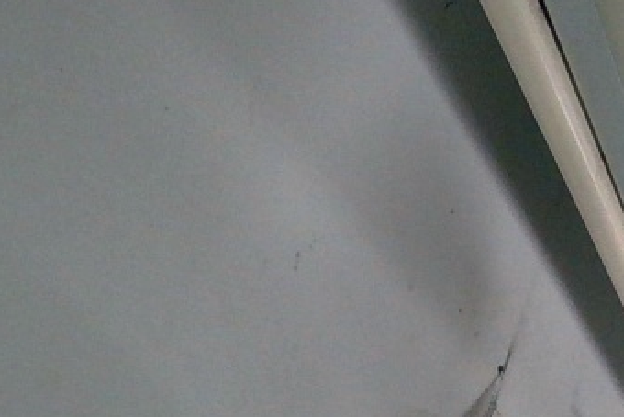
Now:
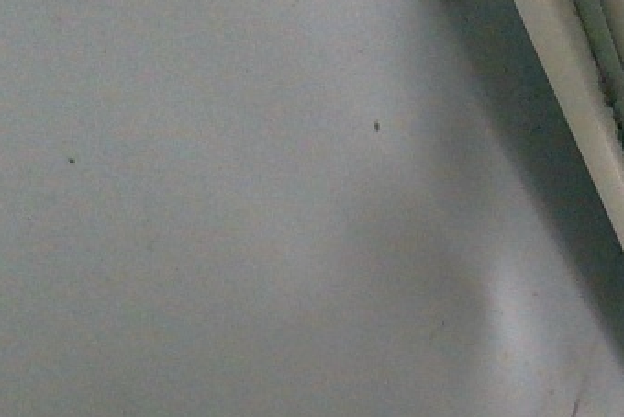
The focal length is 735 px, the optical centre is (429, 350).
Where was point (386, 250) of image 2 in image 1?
[223, 138]
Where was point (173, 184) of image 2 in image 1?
out of view
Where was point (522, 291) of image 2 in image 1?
[434, 208]
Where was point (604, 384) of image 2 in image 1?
[547, 327]
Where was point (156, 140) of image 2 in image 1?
out of view
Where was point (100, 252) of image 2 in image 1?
out of view
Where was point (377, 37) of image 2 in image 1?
out of view
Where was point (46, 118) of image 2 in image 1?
out of view
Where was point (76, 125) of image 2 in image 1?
out of view
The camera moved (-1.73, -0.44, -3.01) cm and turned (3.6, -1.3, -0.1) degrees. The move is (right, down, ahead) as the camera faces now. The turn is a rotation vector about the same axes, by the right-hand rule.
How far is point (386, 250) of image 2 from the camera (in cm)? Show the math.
Same point in image 1: (223, 138)
Lens distortion: small
Corrected for the turn = (223, 138) rotated by (-3.6, 1.3, 0.1) degrees = (244, 188)
Disparity in x = 244 - 386 = -142 px
Pixels from centre = 244 - 429 = -185 px
Depth = (focal length * move right - pixels from centre * move ahead) / disparity = (735 * (-1.73) - (-185) * (-3.01)) / (-142) = (-1271.55 - 556.85) / (-142) = -1828.4 / (-142) = 12.9 cm
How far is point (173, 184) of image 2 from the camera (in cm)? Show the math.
Same point in image 1: out of view, so can't triangulate
Depth: about 9.3 cm
